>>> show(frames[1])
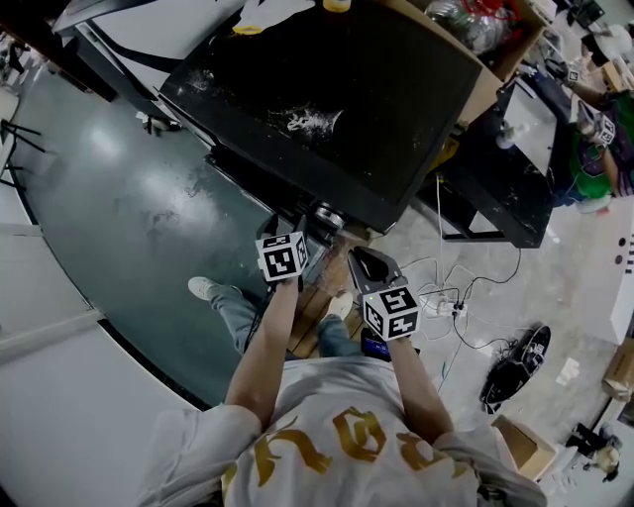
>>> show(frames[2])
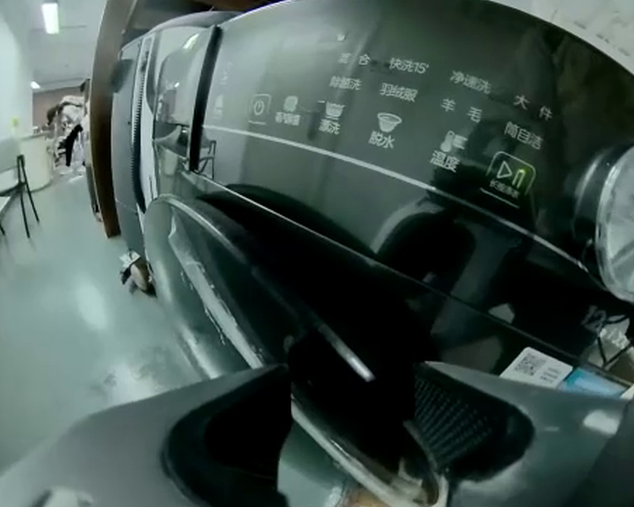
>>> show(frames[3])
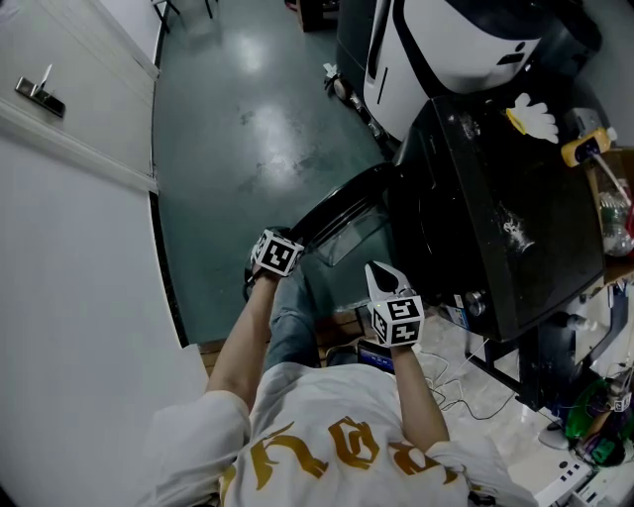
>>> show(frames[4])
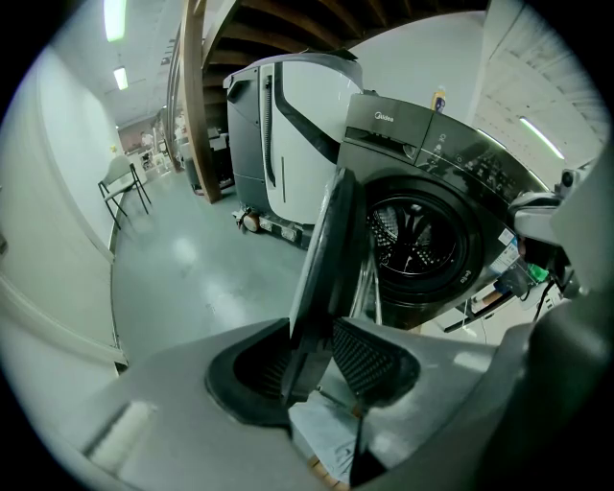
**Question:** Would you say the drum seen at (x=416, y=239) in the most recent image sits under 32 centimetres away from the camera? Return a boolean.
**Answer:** false

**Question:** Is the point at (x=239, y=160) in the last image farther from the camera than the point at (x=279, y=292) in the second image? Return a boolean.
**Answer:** true

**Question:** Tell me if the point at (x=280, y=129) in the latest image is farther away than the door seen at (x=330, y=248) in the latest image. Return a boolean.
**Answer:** true

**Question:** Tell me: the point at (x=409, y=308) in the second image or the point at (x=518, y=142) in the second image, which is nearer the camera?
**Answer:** point at (x=518, y=142) in the second image

